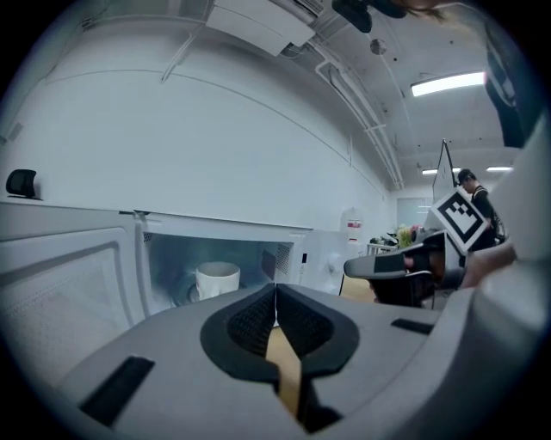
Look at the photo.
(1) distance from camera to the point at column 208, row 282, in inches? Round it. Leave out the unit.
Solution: 9
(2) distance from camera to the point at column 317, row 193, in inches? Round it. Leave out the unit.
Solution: 59
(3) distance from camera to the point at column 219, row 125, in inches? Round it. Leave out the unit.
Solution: 34
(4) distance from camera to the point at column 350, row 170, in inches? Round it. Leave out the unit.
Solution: 79
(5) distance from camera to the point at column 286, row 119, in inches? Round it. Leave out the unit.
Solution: 48
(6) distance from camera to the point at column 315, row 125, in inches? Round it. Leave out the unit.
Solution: 59
